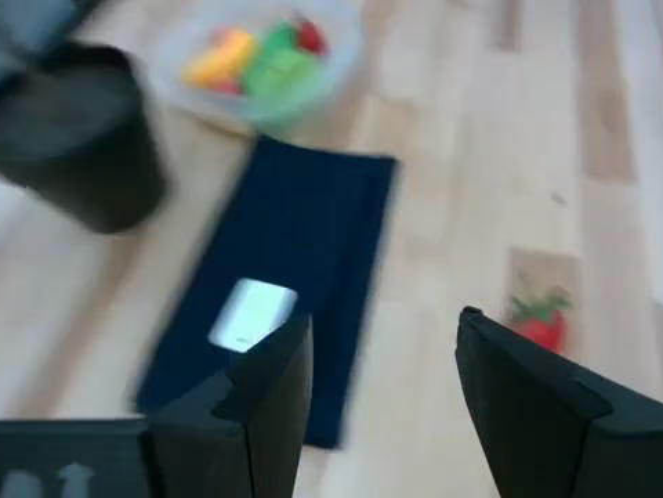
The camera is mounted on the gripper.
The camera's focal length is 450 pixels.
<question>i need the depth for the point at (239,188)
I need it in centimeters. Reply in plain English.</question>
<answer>The camera is separated from the point at (239,188) by 35.0 cm.</answer>
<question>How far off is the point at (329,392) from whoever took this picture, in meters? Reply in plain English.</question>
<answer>The distance from the camera to the point at (329,392) is 0.263 m.</answer>
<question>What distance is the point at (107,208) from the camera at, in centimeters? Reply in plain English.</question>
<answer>The point at (107,208) is at a depth of 32.3 cm.</answer>
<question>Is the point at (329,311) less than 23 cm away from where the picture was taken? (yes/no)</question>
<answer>No.</answer>
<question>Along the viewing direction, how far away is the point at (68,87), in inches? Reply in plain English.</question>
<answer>In camera coordinates, the point at (68,87) has a depth of 12.7 in.</answer>
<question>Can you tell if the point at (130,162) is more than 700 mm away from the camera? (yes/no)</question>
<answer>No.</answer>
